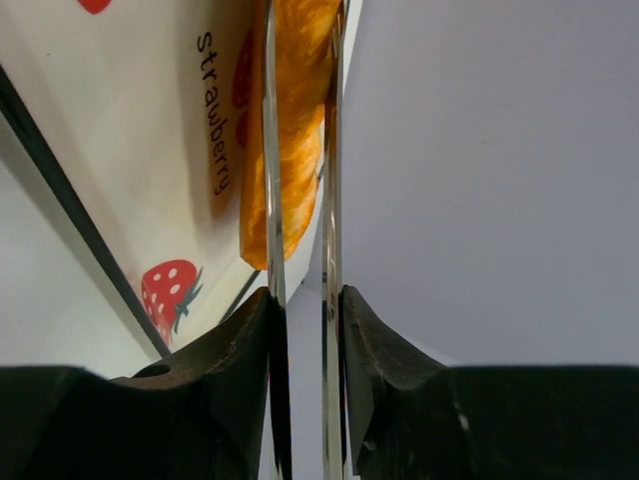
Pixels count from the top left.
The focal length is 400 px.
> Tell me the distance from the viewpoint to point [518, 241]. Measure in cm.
47.1
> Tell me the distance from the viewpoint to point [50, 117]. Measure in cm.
13.3
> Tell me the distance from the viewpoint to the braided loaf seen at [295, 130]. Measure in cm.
18.2
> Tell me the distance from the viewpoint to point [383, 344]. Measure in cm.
8.8
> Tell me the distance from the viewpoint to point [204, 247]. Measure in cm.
28.2
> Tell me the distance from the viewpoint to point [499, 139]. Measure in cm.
40.6
